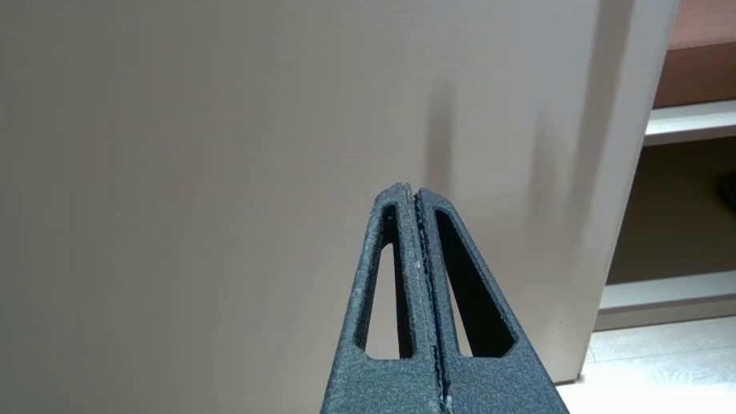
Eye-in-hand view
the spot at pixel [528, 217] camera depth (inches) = 25
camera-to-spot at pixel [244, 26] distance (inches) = 18
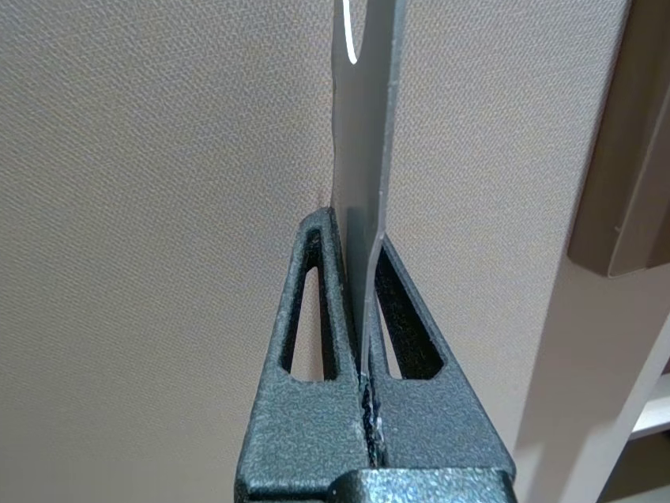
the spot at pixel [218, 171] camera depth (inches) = 6
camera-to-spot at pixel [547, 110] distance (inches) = 8
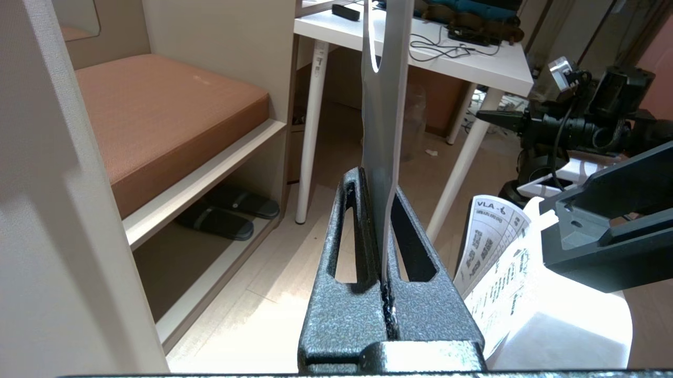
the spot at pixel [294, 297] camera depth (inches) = 42
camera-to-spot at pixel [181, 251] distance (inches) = 41
